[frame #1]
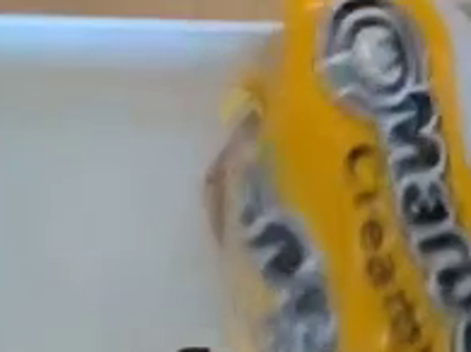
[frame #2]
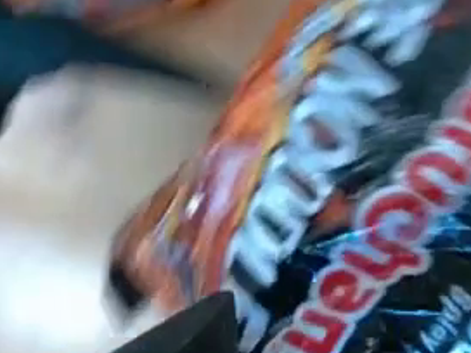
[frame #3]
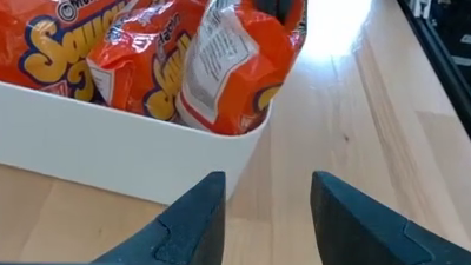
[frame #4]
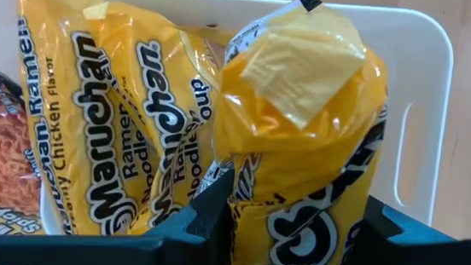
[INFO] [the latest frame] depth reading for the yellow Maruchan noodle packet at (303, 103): 6.0 centimeters
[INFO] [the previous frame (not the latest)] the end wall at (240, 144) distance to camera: 18.4 centimeters
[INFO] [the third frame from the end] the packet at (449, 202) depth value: 10.0 centimeters
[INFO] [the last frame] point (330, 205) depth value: 6.4 centimeters
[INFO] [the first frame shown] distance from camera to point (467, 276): 8.9 centimeters
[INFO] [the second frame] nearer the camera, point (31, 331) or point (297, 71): Point (297, 71)
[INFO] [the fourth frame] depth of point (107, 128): 12.4 centimeters
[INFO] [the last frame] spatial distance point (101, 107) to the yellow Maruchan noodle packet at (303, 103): 9.6 centimeters
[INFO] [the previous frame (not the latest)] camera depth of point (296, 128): 32.0 centimeters
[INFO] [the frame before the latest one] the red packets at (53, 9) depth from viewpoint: 20.1 centimeters
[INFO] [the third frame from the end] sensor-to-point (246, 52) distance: 21.7 centimeters
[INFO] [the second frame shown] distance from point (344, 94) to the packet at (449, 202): 3.3 centimeters
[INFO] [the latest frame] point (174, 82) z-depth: 12.5 centimeters
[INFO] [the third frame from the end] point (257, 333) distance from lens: 11.9 centimeters
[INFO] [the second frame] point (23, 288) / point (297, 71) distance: 19.6 centimeters
